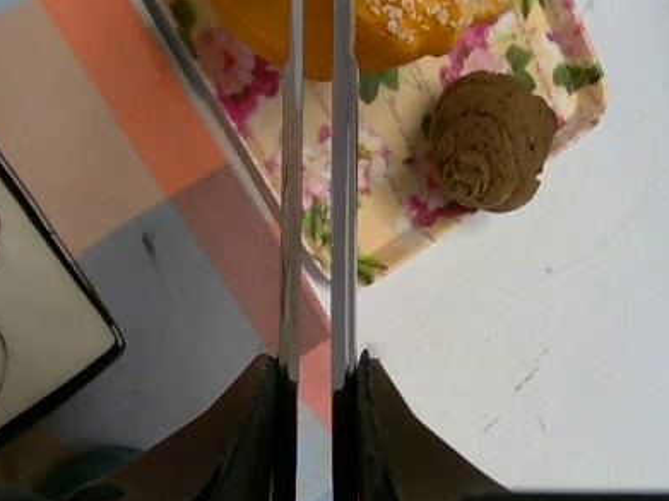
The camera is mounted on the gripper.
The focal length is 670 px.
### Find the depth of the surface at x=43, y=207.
12 inches.

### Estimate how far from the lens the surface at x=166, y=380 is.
13 inches.

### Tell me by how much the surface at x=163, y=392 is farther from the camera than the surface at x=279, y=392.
7 inches.

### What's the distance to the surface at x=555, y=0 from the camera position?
16 inches.

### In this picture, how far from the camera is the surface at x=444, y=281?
15 inches.

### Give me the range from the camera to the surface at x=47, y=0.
12 inches.

